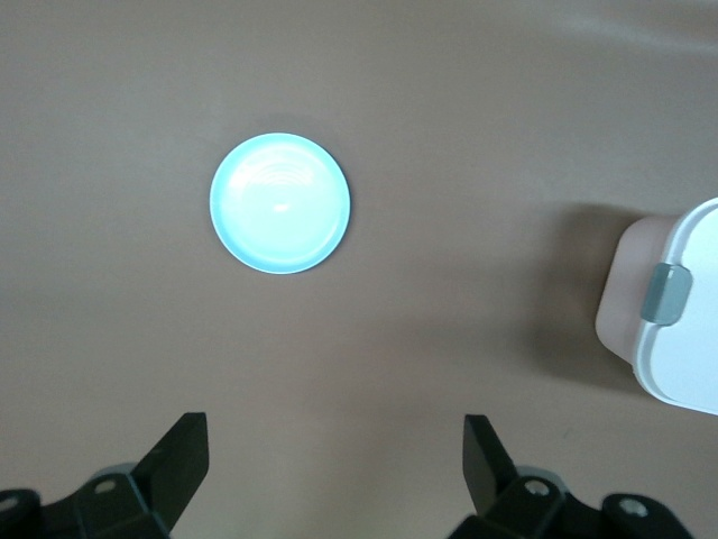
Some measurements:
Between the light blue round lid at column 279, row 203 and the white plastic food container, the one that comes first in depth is the white plastic food container.
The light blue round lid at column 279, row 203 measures 18.4 cm across.
